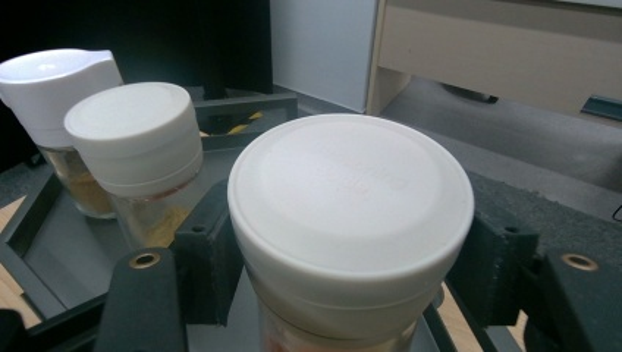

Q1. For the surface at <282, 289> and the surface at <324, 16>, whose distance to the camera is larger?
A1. surface at <324, 16>

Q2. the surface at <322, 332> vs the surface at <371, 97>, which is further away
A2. surface at <371, 97>

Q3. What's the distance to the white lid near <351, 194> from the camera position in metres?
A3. 0.073

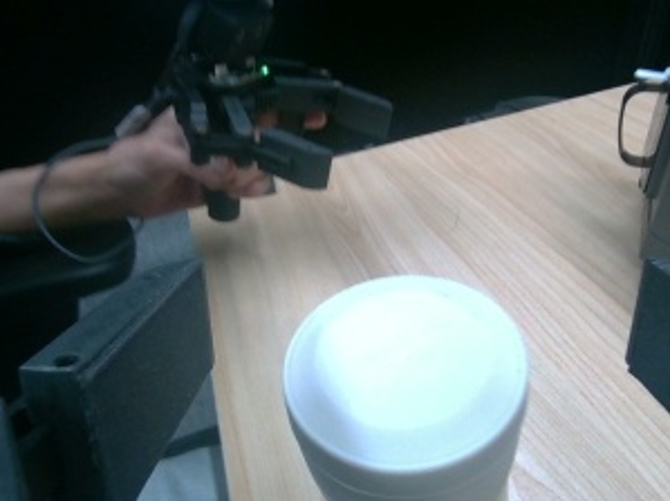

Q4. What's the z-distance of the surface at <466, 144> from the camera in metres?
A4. 0.526

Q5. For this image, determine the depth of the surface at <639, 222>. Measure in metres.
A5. 0.367

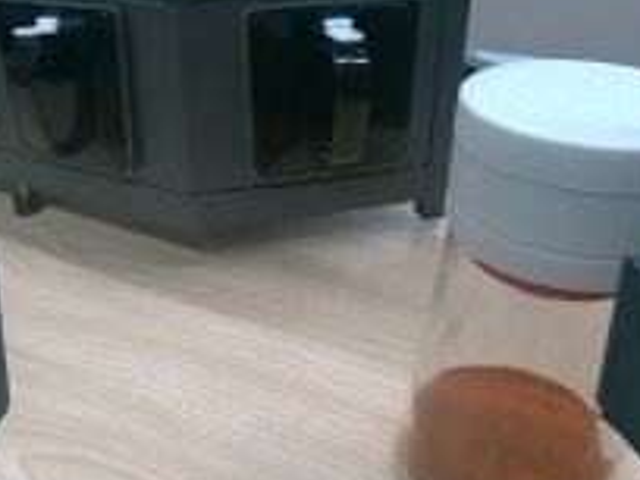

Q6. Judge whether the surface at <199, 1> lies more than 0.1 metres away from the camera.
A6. yes

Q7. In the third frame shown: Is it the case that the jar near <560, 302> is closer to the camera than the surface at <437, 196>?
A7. yes

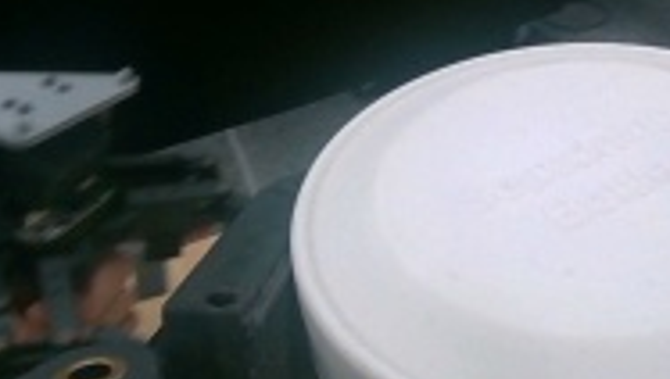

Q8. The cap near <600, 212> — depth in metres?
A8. 0.077

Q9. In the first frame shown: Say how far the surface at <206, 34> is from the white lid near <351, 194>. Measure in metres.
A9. 1.552

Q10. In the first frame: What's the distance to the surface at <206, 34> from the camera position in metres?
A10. 1.409

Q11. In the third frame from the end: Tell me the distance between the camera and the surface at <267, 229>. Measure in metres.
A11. 0.438

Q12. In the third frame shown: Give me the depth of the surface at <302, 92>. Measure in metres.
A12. 0.310

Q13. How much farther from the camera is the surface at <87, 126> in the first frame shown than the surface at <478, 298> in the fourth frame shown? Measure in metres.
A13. 0.065

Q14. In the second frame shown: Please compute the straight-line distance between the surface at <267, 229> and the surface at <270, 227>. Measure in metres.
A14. 0.005

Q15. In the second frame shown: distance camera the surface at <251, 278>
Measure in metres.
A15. 0.383

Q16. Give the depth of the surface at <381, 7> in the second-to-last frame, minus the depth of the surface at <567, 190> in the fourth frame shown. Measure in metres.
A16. 0.222

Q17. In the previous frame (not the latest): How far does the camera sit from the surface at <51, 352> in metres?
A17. 0.279

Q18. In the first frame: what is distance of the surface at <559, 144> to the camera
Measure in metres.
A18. 1.606

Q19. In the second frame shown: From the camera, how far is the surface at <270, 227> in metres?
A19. 0.443

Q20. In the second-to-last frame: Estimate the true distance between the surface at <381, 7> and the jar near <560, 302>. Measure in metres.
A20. 0.183

